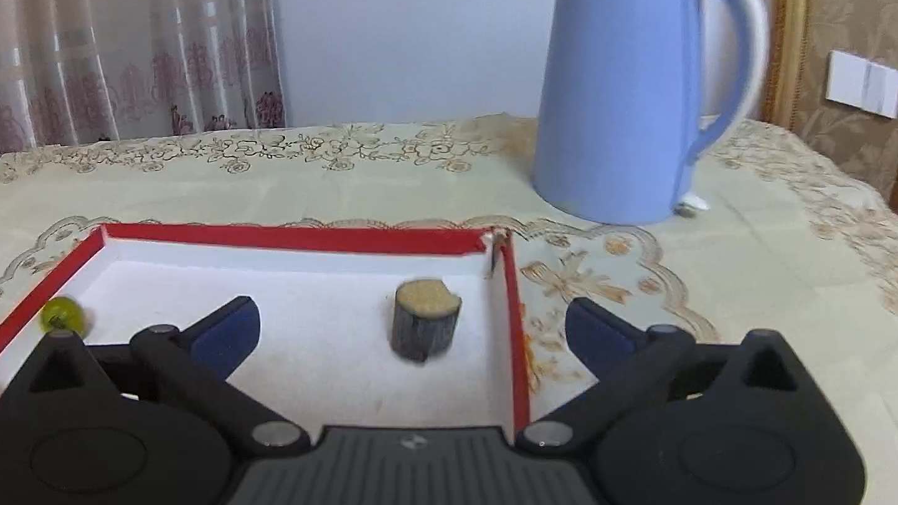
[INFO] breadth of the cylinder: 0.034 metres
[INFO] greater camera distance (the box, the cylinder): The box
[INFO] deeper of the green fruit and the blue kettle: The blue kettle
